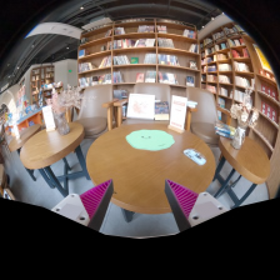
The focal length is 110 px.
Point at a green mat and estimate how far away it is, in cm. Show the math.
Location: (150, 140)
Edge pixels: (126, 140), (174, 140)
Size in the image = 174 - 126 = 48 px
Physical size ~ 24.7 cm
Depth = focal length * physical size / size in the image = 110 * 24.7 / 48 = 56.6 cm
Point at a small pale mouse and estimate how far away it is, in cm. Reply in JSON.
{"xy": [195, 156], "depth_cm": 41.3}
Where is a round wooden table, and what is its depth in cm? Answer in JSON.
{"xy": [119, 162], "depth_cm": 40.5}
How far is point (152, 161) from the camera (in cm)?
41.6
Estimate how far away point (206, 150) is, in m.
0.475
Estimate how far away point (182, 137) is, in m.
0.601
